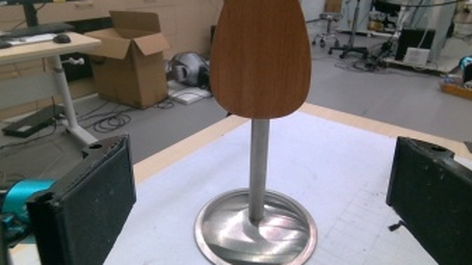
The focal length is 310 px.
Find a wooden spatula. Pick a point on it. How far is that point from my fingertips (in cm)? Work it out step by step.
Where the fingertips would meet: pixel (256, 156), depth ≈ 11.4 cm
Wooden spatula: pixel (260, 60), depth ≈ 22.4 cm
Ahead = object depth - fingertip depth = 22.4 - 11.4 = 11.0 cm
Right of the fingertips ≈ 1.2 cm
Down from the fingertips ≈ -6.3 cm
Distance = sqrt(ahead^2 + right^2 + down^2) = sqrt(11.0^2 + 1.2^2 + (-6.3)^2) = 12.7 cm
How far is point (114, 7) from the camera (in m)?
2.625
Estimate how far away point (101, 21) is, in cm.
256.9
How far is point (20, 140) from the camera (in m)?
1.932
